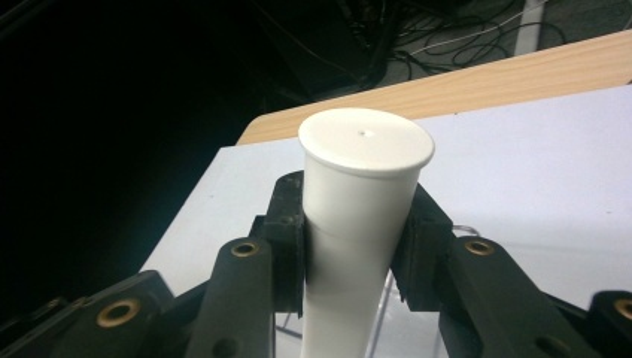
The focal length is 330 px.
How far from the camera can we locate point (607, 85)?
270 mm

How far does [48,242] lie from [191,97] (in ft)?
2.010

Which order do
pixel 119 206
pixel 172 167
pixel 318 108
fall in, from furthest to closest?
1. pixel 172 167
2. pixel 119 206
3. pixel 318 108

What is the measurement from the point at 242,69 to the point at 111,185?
0.681 meters

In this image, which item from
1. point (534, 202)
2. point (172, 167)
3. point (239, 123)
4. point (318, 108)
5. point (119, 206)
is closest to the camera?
point (534, 202)

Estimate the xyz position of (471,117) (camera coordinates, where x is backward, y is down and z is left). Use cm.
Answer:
(-30.3, -5.8, -14.7)

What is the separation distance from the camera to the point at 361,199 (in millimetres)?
68

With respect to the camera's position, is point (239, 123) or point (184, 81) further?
point (239, 123)

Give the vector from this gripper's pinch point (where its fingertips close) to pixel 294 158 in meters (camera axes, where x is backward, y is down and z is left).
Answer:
(-0.314, -0.032, 0.036)

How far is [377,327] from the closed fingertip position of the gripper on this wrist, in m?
0.158

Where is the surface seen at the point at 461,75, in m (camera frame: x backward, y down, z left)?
(-0.377, -0.120, -0.170)

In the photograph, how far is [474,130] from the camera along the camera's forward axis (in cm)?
29.2

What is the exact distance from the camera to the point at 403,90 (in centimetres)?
41.9

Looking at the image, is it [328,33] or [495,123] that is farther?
[328,33]

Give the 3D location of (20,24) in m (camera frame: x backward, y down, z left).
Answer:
(-0.790, -0.376, 0.722)

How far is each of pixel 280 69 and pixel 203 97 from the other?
43.4 centimetres

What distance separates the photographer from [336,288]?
0.084 metres

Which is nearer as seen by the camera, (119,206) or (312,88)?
(119,206)

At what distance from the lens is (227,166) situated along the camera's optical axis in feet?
1.698

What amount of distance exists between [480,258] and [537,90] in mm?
315

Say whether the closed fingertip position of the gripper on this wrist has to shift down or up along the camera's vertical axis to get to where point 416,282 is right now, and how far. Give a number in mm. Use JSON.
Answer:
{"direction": "down", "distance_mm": 18}

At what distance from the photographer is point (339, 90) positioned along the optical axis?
155.9 cm

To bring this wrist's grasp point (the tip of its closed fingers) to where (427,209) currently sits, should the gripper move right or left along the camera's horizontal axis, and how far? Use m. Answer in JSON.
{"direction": "right", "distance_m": 0.019}

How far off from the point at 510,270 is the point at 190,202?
51.0cm

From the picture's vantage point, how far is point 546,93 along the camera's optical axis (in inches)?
11.75

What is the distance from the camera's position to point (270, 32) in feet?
4.535

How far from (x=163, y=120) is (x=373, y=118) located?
1137 millimetres
